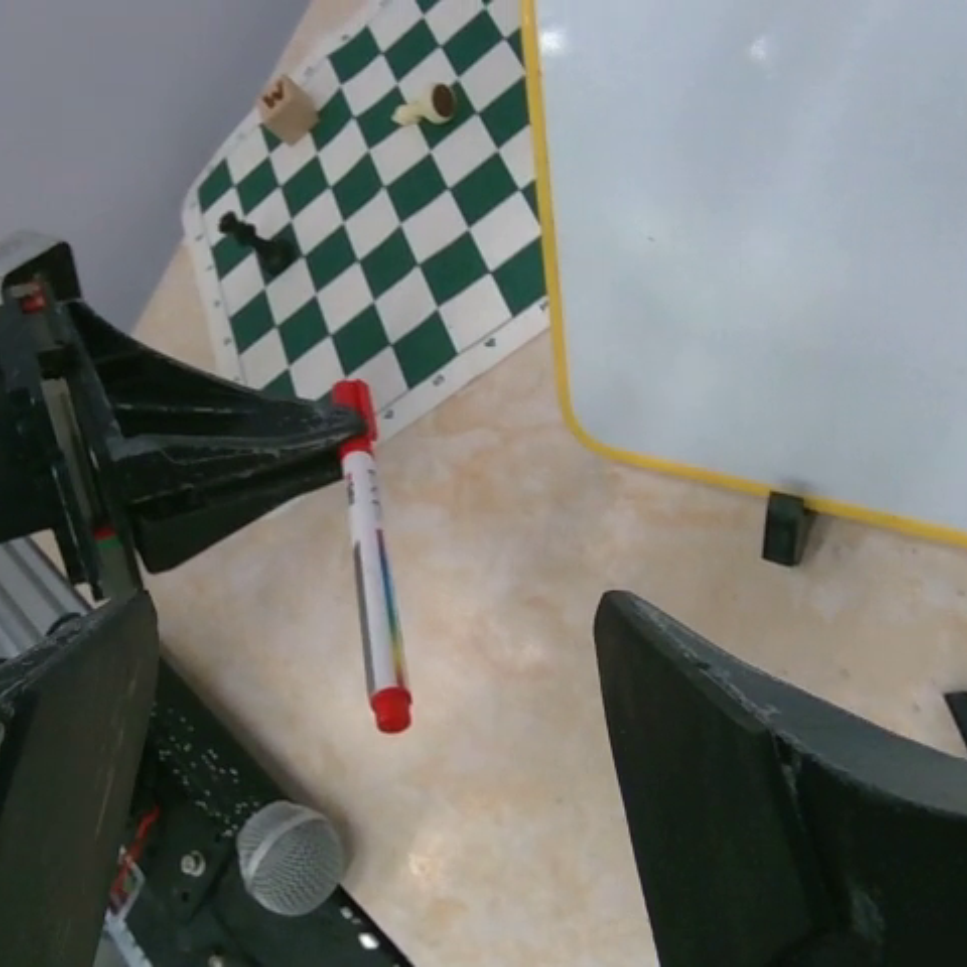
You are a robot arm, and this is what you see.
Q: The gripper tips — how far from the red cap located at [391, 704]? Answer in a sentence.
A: I'd put it at 0.073 m.
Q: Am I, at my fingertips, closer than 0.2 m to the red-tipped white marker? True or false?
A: true
